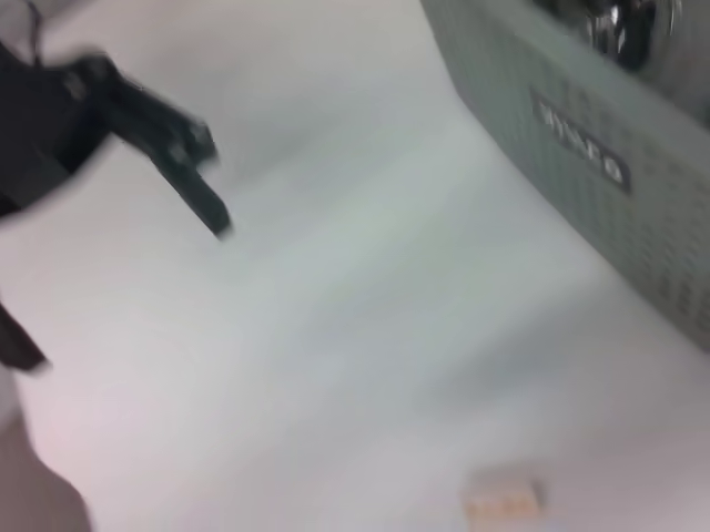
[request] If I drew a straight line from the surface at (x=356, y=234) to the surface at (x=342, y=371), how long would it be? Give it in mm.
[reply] approx 85 millimetres
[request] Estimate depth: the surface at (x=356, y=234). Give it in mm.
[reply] 397 millimetres or so.
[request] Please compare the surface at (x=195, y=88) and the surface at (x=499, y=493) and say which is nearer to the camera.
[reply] It looks like the surface at (x=499, y=493) is nearer.
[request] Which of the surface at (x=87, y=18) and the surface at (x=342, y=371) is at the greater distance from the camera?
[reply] I think the surface at (x=87, y=18).
